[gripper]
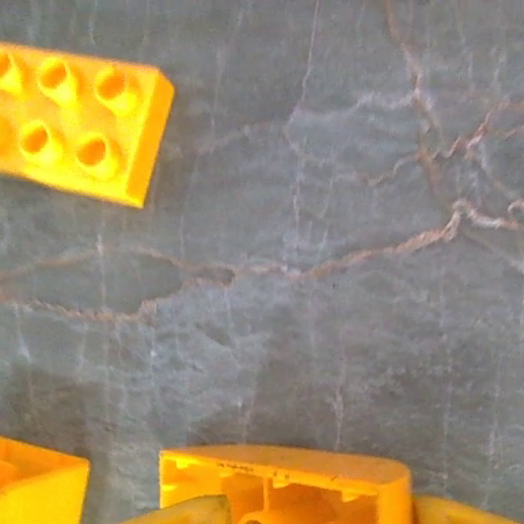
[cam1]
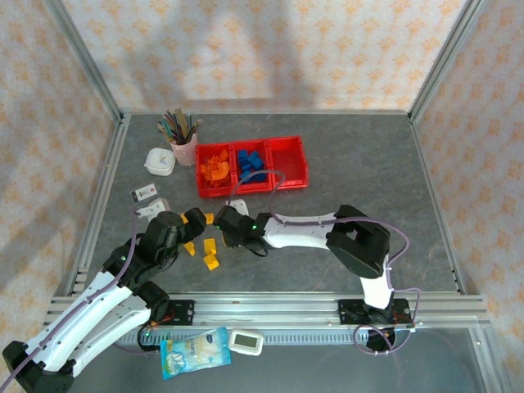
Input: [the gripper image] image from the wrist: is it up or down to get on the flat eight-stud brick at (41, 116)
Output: Up.
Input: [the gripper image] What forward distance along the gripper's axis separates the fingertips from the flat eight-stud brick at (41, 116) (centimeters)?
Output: 6.9 centimetres.
